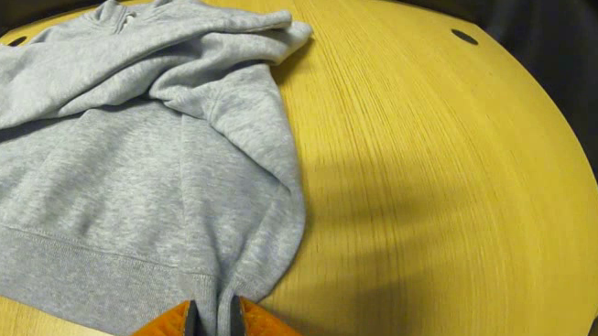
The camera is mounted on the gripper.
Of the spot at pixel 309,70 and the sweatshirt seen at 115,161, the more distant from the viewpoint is the spot at pixel 309,70.
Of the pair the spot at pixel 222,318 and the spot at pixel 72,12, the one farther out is the spot at pixel 72,12.
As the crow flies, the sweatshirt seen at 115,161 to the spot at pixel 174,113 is 7 centimetres.
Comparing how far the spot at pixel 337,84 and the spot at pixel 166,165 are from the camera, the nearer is the spot at pixel 166,165.
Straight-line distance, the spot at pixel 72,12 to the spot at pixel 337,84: 60 centimetres.
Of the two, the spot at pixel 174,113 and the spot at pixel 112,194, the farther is the spot at pixel 174,113.
